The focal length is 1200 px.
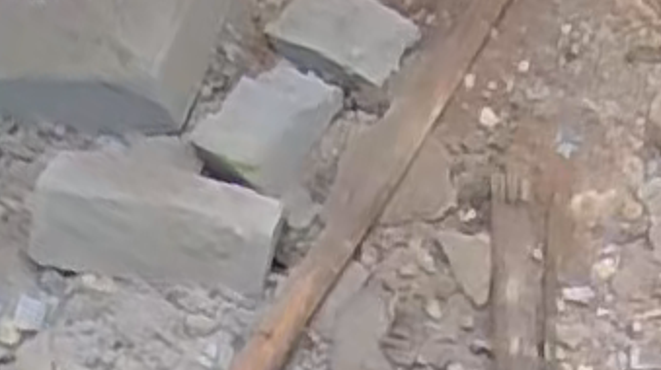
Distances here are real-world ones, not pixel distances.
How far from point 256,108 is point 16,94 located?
0.231m

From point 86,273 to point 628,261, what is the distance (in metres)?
0.448

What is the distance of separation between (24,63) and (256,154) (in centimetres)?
35.4

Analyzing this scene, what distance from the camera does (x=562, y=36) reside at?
1.062m

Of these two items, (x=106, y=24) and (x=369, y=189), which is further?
(x=106, y=24)

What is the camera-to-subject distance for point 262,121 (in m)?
1.061

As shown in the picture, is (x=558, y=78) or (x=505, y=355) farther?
(x=558, y=78)

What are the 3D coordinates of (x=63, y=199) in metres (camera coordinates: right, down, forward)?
(-0.220, 0.012, 0.985)

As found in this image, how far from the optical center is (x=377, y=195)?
39.42 inches

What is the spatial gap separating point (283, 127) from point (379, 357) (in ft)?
0.741

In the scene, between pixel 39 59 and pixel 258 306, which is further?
pixel 39 59

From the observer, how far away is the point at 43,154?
1114 millimetres

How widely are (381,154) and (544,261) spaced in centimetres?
16.4

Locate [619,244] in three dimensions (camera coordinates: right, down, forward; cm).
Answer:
(23.5, 4.8, 97.4)

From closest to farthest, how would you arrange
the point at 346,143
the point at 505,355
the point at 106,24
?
the point at 505,355
the point at 346,143
the point at 106,24

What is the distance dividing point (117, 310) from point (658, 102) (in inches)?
19.39

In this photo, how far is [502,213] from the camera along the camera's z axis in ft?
3.214

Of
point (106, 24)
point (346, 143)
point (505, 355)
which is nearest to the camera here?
point (505, 355)

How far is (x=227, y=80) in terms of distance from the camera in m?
1.130

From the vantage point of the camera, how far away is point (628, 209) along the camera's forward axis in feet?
3.218

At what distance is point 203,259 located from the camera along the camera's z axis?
99.8 centimetres

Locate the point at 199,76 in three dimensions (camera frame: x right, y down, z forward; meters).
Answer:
(-0.125, -0.104, 1.153)

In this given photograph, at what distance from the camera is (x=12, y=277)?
101.7 cm
